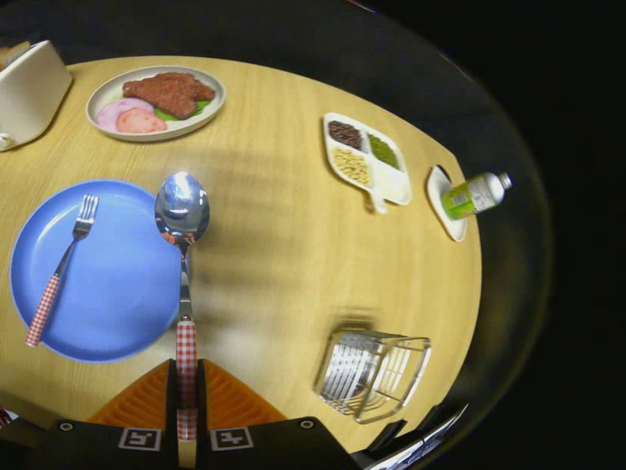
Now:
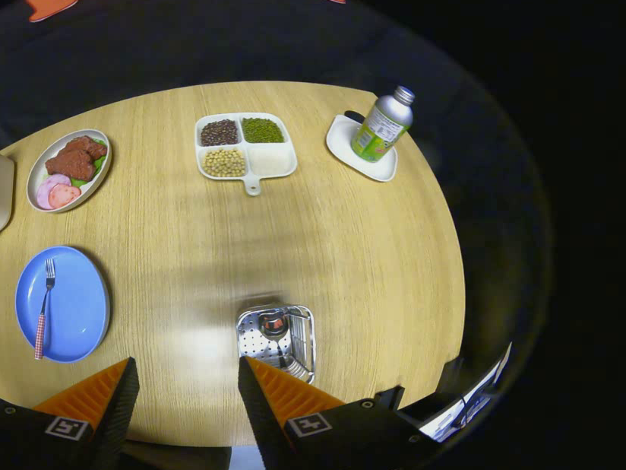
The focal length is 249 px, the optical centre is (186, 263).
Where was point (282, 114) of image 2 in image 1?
[397, 144]
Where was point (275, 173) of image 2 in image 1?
[394, 198]
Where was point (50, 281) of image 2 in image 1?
[83, 227]
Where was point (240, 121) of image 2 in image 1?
[364, 133]
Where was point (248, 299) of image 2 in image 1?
[346, 319]
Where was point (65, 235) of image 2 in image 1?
[125, 171]
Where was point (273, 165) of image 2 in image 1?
[392, 189]
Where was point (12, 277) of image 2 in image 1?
[18, 209]
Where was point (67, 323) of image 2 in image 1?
[90, 300]
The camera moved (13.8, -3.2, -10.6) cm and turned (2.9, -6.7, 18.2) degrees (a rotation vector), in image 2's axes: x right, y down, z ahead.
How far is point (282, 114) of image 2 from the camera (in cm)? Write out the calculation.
Match in image 1: (397, 144)
Lens distortion: too large to triangulate
Depth by eye ≈ 35.2 cm
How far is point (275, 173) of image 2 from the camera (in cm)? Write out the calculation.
Match in image 1: (394, 198)
Lens distortion: too large to triangulate
Depth by eye ≈ 32.9 cm
